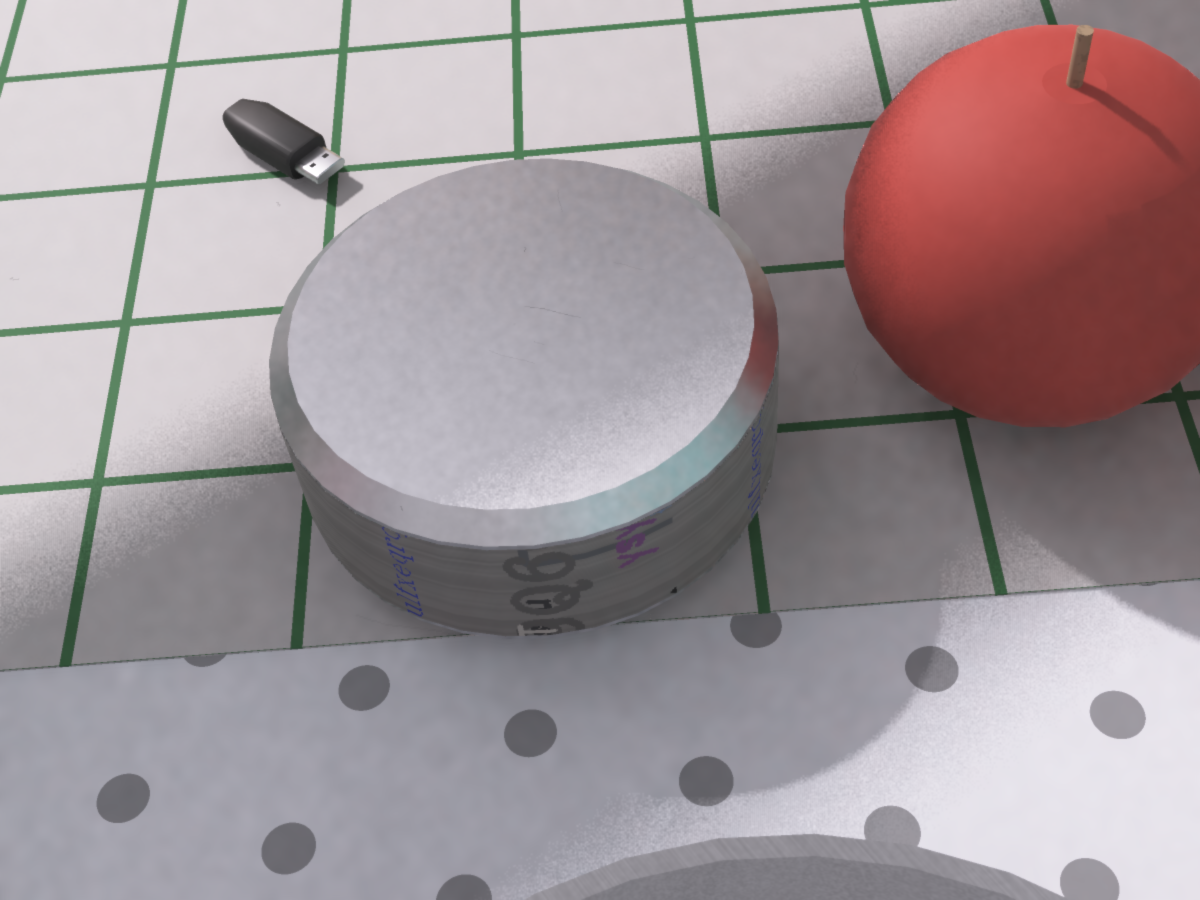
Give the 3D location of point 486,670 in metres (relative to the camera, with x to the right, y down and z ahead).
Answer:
(-0.019, 0.036, 0.270)

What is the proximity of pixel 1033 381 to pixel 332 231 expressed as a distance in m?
0.15

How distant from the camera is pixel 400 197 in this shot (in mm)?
288

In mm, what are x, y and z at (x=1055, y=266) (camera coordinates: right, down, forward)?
(69, -28, 246)

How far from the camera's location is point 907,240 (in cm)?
25.8

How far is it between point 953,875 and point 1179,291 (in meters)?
0.10

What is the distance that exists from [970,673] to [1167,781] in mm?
34

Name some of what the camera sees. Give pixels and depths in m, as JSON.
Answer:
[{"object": "plug", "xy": [281, 140], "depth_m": 0.341}]

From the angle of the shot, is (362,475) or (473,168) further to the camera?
(473,168)

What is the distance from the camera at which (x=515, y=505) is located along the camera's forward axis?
246 mm

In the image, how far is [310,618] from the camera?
0.28 meters

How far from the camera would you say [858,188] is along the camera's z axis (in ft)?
0.89

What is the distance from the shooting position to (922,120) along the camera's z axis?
260 millimetres

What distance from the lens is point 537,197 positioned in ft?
0.94

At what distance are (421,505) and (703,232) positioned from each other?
0.07m

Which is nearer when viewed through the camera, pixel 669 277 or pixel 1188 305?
pixel 1188 305

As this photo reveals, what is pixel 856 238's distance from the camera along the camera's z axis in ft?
0.89
